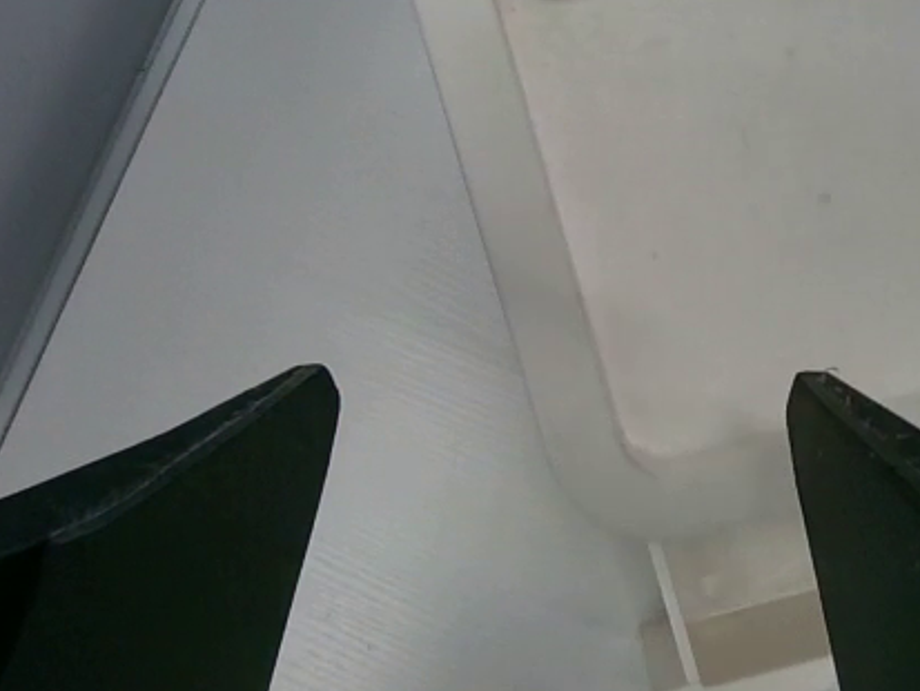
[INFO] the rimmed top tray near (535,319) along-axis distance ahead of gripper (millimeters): 21
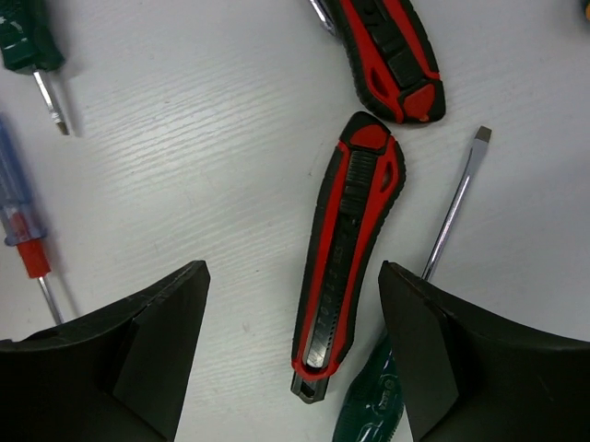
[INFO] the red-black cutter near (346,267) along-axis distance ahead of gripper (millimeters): 23
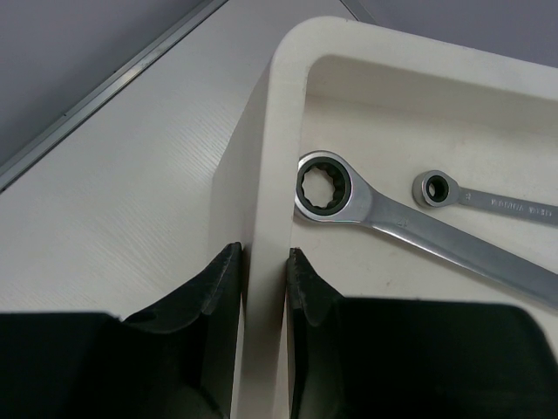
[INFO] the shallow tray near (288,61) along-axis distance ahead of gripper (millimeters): 37
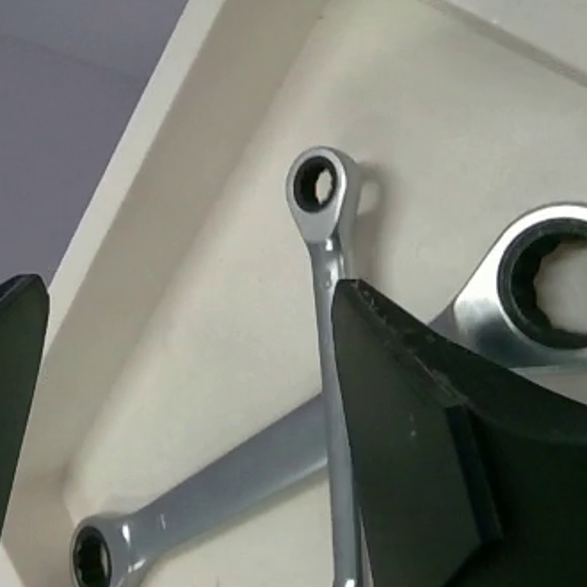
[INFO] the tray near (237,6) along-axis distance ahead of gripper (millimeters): 96
